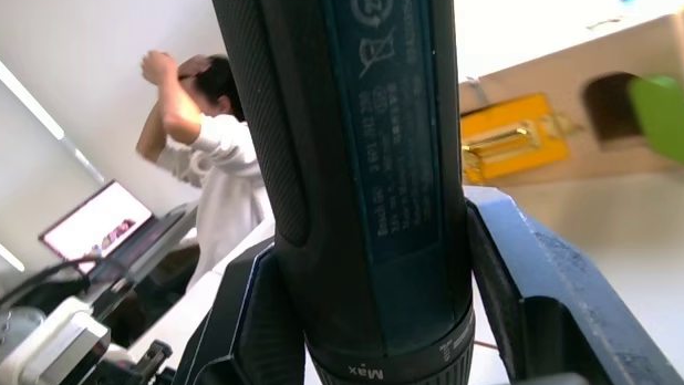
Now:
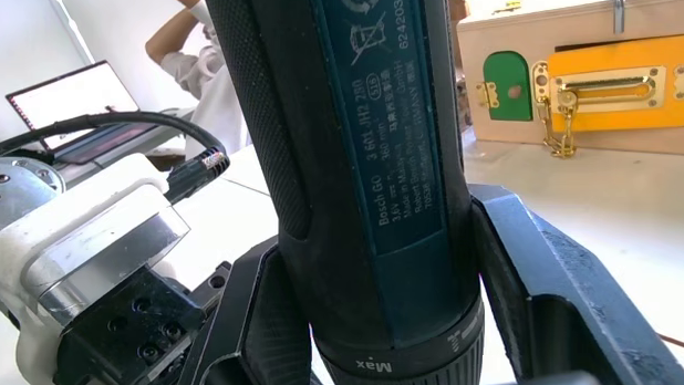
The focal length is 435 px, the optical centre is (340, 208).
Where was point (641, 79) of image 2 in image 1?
[517, 131]
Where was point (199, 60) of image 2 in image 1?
[191, 161]
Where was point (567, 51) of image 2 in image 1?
hidden
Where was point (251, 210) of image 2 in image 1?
hidden
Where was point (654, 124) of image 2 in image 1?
[545, 161]
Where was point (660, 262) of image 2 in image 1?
hidden
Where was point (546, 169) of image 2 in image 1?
hidden
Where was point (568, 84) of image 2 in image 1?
[466, 145]
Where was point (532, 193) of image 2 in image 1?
hidden
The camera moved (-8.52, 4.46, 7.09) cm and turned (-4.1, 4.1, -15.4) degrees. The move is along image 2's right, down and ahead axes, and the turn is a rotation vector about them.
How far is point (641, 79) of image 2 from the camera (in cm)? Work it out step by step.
Match in image 1: (517, 131)
Lens distortion: small
With the camera's turn undone = (517, 131) rotated by (4.1, -4.1, 15.4) degrees = (502, 147)
Disparity in x = 502 - 641 = -139 px
Pixels from centre = 502 - 340 = 162 px
Depth = (focal length * move right - pixels from centre * move ahead) / disparity = (435 * (-8.52) - 162 * 7.09) / (-139) = (-3706.2 - 1148.58) / (-139) = -4854.78 / (-139) = 34.9 cm
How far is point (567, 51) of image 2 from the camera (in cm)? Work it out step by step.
Match in image 1: hidden, so can't triangulate
Depth by eye ~ 36.6 cm
